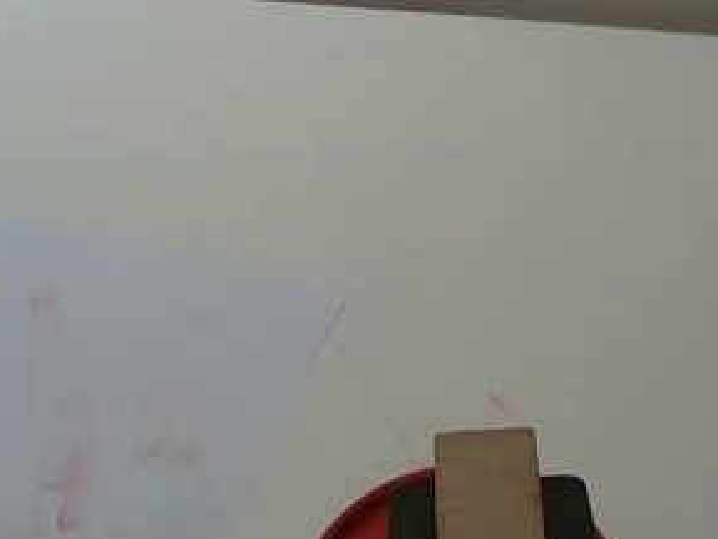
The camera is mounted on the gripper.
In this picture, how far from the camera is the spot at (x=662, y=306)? 0.258 m
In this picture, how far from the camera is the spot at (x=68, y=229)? 0.296 m
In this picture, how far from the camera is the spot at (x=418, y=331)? 0.260 m
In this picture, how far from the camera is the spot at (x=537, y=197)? 0.288 m
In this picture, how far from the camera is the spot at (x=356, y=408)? 0.247 m
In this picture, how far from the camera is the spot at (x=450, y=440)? 0.169 m
